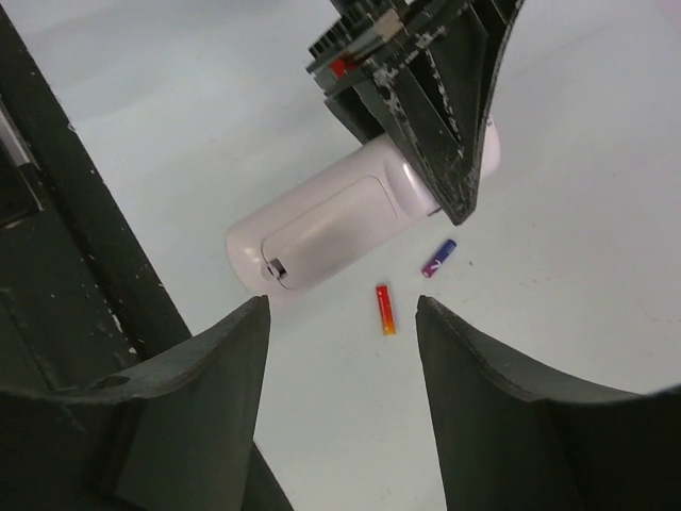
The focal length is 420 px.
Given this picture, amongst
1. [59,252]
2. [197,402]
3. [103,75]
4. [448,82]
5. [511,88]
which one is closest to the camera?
[197,402]

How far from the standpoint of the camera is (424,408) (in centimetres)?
35.8

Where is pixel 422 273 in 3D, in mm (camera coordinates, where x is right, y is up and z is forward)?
(71, -13, 382)

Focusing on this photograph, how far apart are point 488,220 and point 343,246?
273 mm

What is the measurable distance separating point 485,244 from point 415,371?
0.142m

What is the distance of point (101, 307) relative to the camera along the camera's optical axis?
322mm

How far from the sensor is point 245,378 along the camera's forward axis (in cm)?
11.2

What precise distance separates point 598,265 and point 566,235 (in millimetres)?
46

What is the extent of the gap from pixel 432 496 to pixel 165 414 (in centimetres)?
34.3

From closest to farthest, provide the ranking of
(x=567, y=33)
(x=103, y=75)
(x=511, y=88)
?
(x=103, y=75)
(x=511, y=88)
(x=567, y=33)

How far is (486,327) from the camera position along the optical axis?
38.7cm

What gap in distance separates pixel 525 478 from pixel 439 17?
0.150 meters

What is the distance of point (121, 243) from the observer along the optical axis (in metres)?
0.341

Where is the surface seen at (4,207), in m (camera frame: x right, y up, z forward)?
(-0.261, 0.040, 0.315)

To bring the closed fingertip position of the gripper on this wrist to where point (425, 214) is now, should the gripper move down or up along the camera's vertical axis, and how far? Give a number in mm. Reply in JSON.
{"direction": "up", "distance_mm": 37}

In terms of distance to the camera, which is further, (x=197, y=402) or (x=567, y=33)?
(x=567, y=33)

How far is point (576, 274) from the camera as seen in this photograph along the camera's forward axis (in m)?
0.420

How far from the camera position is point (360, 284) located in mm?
371

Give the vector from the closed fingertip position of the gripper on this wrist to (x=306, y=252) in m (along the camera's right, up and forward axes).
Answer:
(-0.015, 0.019, 0.028)

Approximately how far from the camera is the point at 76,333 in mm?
313

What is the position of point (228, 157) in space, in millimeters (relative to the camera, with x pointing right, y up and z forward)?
(-105, 91, 373)

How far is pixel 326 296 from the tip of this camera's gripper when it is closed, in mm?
214

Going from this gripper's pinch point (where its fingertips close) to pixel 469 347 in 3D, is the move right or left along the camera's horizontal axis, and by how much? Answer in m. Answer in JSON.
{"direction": "right", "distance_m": 0.030}

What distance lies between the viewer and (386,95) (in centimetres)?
15.6

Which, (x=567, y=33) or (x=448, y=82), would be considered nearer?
(x=448, y=82)

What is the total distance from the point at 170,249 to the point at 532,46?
0.454 metres

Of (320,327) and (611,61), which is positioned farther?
(611,61)
